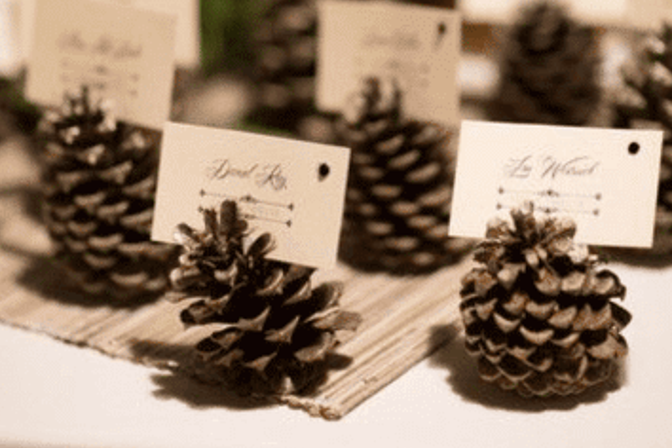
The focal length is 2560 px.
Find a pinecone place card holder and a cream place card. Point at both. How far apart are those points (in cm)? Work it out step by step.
Pinecone place card holder: pixel (255, 255), depth ≈ 106.2 cm
Cream place card: pixel (559, 179), depth ≈ 108.0 cm
Gap in the image plane ≈ 13.1 cm
Depth gap = 108.0 − 106.2 = 1.8 cm
Total distance = √(gap in the image plane² + depth gap²) = √(13.1² + 1.8²) = 13.2 cm
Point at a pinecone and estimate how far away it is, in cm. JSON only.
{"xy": [101, 202], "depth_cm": 114.8}
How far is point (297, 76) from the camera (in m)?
1.30
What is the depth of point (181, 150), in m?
1.09
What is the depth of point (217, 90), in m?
1.40
